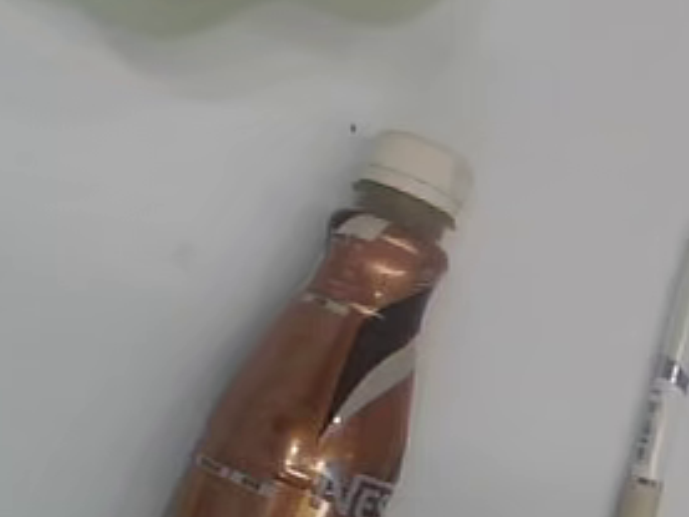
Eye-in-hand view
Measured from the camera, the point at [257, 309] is 38.6 cm away.
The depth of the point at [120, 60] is 38.5 cm.
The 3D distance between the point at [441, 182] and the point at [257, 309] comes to 7.4 cm.
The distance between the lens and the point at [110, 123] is 38.4 cm.
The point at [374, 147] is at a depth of 36.4 cm.
